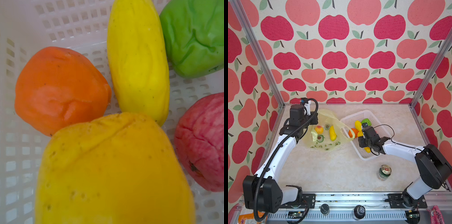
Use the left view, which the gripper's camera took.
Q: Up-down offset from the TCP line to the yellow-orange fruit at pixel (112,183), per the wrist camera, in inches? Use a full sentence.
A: Seen from the wrist camera, the yellow-orange fruit at pixel (112,183) sits off the gripper axis vertically, at 1.6 inches up.
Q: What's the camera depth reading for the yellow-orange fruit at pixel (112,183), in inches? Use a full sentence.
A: The distance between the lens and the yellow-orange fruit at pixel (112,183) is 2.2 inches.
